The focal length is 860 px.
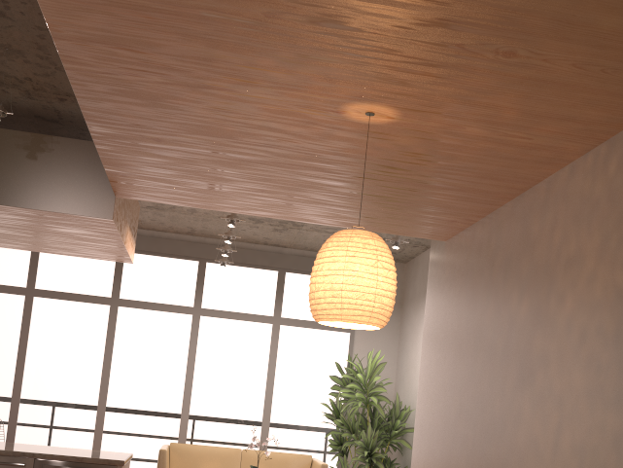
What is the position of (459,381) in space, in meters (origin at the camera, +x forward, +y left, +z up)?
(5.98, -1.05, -1.05)

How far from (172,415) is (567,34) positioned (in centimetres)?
843

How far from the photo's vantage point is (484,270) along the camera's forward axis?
5787 mm

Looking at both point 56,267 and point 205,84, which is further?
point 56,267

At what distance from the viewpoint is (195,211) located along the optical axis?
964 cm

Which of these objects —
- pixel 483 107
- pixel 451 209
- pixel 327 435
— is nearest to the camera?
pixel 483 107

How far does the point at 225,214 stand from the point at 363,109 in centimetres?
558

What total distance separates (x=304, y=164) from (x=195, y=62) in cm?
146

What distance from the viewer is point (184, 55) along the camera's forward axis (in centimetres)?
379

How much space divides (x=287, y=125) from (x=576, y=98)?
1.48 meters

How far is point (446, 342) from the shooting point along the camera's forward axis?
644cm

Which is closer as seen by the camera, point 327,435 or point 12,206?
point 12,206

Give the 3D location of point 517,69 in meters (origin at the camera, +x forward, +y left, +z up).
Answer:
(3.53, -0.83, 0.66)

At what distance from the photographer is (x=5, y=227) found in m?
7.37

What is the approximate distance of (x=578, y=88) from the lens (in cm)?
364

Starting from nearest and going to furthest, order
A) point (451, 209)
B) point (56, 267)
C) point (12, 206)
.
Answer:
point (451, 209) < point (12, 206) < point (56, 267)

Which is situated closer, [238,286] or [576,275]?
[576,275]

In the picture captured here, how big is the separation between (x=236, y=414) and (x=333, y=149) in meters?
6.57

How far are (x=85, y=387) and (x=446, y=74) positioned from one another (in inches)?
317

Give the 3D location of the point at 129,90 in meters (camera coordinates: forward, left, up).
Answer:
(4.29, 0.88, 0.68)

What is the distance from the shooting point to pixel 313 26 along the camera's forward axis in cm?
337

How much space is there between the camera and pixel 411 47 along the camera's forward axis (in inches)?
136

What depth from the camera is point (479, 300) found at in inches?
228
